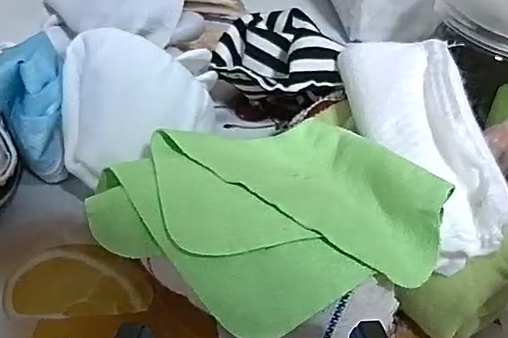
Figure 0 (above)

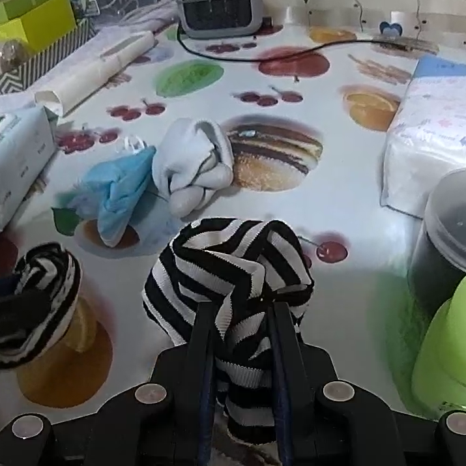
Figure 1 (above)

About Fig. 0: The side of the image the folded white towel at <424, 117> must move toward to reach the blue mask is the left.
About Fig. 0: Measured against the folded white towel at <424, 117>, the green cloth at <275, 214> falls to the left in the image.
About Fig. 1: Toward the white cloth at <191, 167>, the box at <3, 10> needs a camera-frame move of 351mm to the right, 301mm down and 253mm back.
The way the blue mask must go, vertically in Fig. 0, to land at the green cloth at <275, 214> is down.
